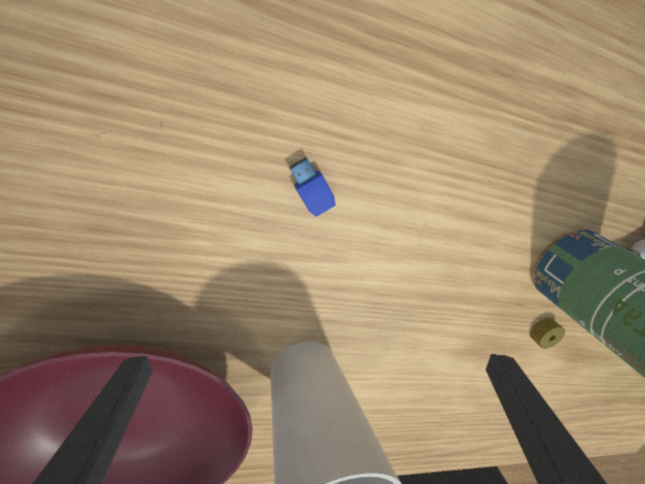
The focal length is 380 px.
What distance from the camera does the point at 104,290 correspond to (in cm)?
23.4

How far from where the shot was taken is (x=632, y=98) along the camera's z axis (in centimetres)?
26.2

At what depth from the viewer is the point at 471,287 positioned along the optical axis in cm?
31.6

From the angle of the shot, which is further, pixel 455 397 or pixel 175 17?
pixel 455 397

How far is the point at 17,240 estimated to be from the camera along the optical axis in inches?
8.14

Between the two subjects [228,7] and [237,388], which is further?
[237,388]

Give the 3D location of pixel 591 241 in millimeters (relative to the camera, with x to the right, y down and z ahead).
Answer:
(209, 0, 293)

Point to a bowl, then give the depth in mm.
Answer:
[159, 434], 303 mm

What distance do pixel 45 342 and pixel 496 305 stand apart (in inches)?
13.60

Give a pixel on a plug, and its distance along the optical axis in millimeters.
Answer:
[312,188], 225 millimeters

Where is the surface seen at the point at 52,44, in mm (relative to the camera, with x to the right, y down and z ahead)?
(-121, -89, 169)

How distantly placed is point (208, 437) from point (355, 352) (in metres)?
0.136

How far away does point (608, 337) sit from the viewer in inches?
10.29

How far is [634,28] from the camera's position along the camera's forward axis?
23.6 cm

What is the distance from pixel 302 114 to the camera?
0.694 ft

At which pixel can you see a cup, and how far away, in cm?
[320, 424], 22.9 cm

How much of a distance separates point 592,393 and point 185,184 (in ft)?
1.730

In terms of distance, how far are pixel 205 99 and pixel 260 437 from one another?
29.3cm

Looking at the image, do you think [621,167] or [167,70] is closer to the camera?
[167,70]

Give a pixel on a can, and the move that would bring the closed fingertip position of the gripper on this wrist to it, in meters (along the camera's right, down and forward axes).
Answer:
(598, 290), offset (0.196, 0.001, 0.162)

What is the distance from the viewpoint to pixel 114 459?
11.74 inches

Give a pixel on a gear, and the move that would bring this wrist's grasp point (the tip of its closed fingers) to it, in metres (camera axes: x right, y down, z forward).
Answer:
(546, 333), offset (0.210, 0.052, 0.247)
